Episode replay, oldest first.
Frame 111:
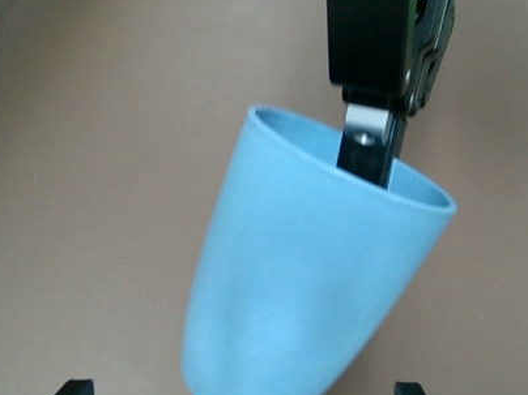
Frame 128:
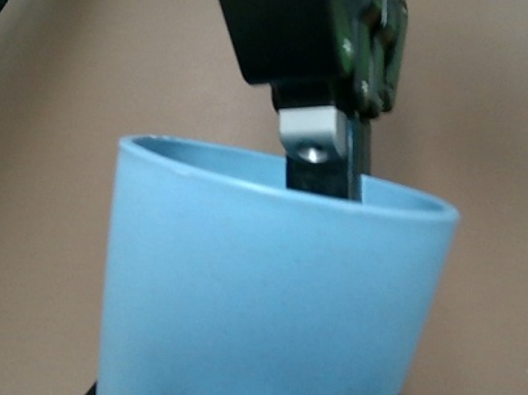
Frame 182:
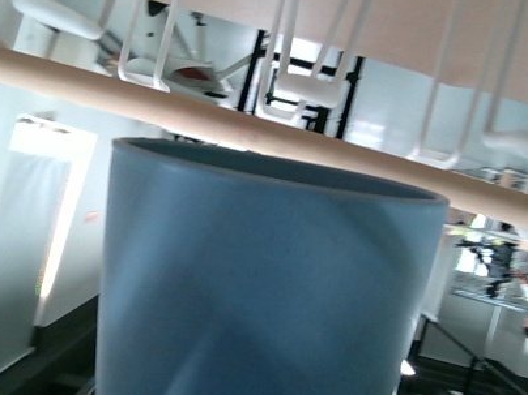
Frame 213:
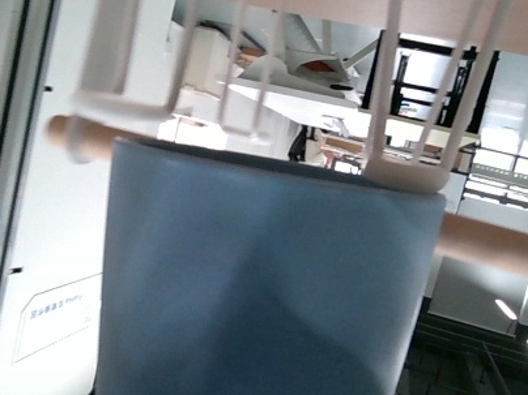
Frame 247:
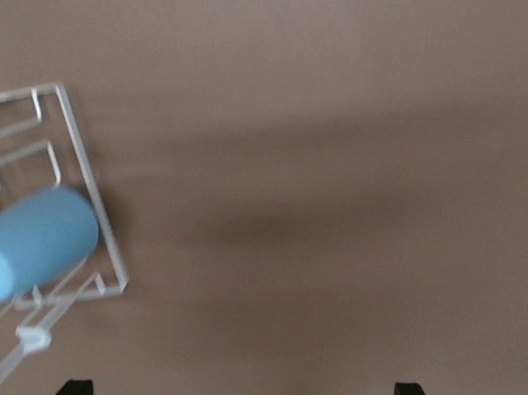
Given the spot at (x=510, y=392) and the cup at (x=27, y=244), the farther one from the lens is the spot at (x=510, y=392).
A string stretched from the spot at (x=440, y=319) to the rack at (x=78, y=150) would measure 0.416 m.
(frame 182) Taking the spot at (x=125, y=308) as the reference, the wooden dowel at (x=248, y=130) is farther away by 0.094 m.
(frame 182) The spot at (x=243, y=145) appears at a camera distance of 0.193 m.
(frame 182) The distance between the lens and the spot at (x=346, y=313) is 0.090 m.
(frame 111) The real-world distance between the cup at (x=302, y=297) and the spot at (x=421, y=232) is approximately 0.059 m.
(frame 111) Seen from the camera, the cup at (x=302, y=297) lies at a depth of 0.224 m.
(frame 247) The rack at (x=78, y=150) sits 0.510 m from the camera.
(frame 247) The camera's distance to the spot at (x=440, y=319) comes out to 0.537 m.
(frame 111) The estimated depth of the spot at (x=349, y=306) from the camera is 0.226 m.
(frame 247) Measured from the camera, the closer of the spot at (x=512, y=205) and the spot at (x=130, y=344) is the spot at (x=512, y=205).
